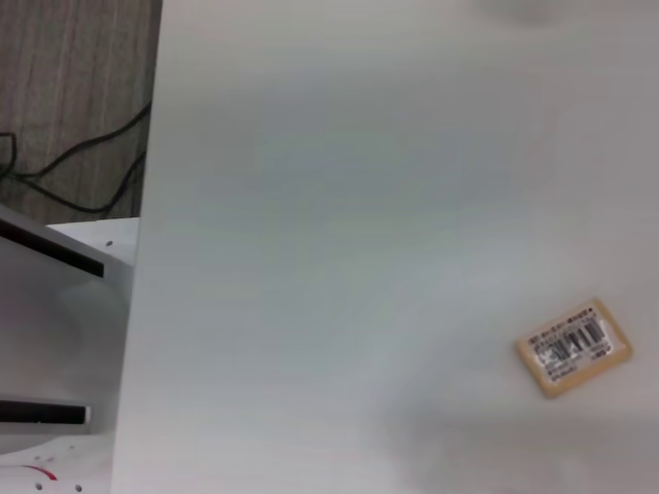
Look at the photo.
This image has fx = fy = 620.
distance camera the surface at <559, 464>
Close to 21.3 cm.

How far back from the lens is the surface at <418, 428>?
Depth: 22.7 cm.

Camera-wise, the surface at <172, 244> or the surface at <612, 195>, which is closer?
The surface at <612, 195> is in front.

depth check: the surface at <270, 452> vs the surface at <75, 314>, which is farther
The surface at <75, 314> sits farther back.

What depth does the camera see the surface at <369, 343> at?
24.0 cm from the camera.

how far between the surface at <369, 343> and the surface at <612, 195>
Looks like 10.6 cm.

how far between the surface at <559, 464> and the surface at <418, 428>
Estimated: 4.9 cm.

